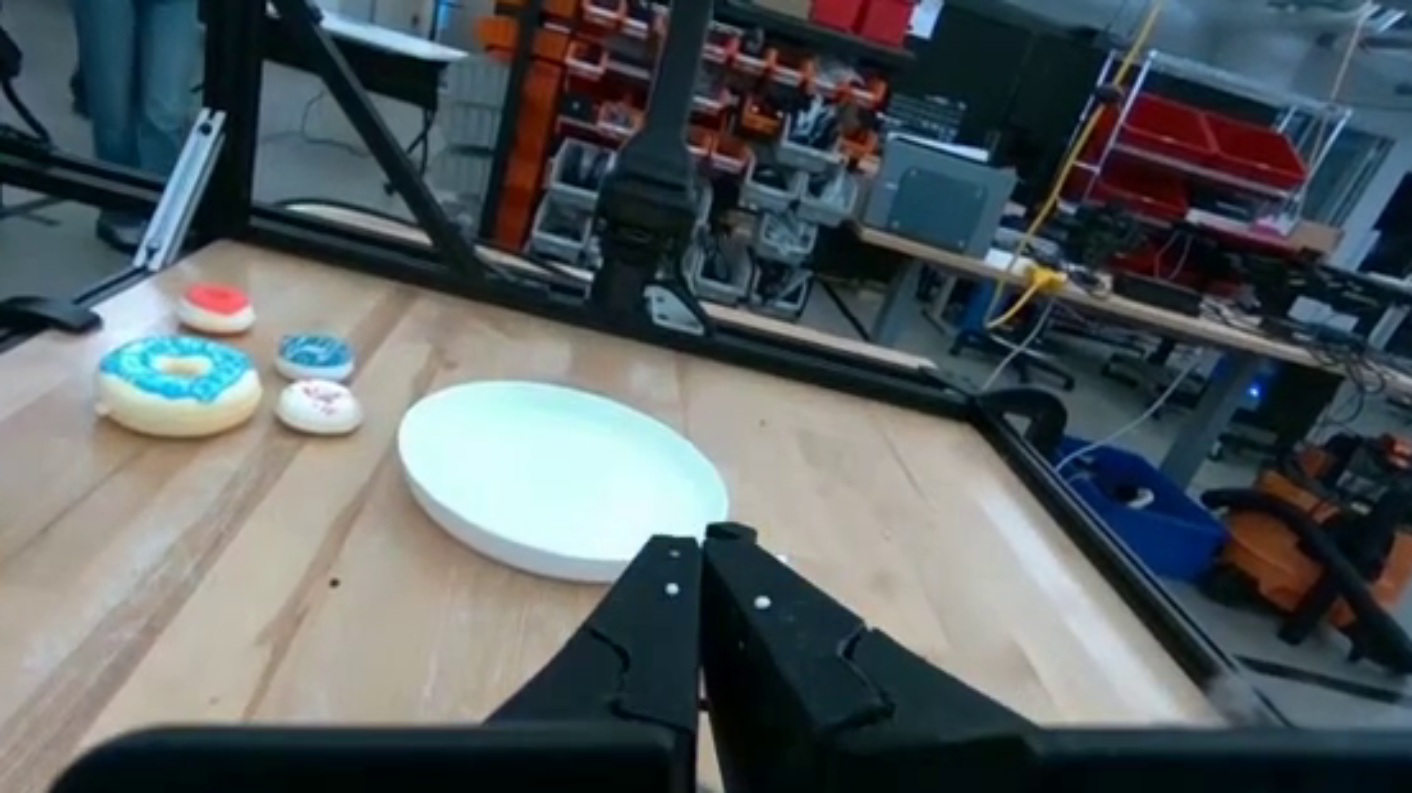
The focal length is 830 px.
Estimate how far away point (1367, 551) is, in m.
2.251
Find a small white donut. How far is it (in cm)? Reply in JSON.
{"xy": [318, 408], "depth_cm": 48.9}
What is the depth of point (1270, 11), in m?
4.119
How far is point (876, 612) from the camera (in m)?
0.467
